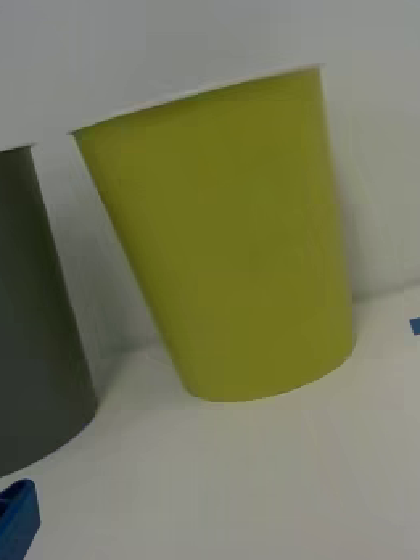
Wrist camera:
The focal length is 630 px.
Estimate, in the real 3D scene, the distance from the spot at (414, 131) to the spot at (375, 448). 33.7 centimeters
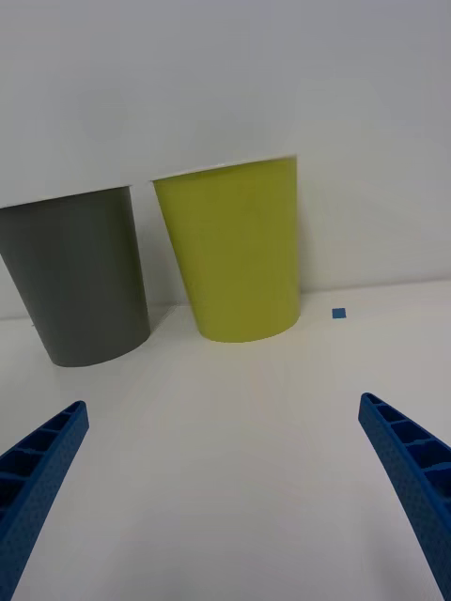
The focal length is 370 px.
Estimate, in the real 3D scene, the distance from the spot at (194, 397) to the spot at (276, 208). 24.5 centimeters
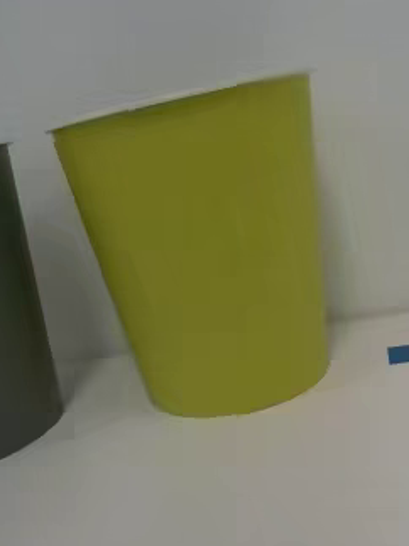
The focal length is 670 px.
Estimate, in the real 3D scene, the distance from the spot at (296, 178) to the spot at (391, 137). 17.1 centimeters
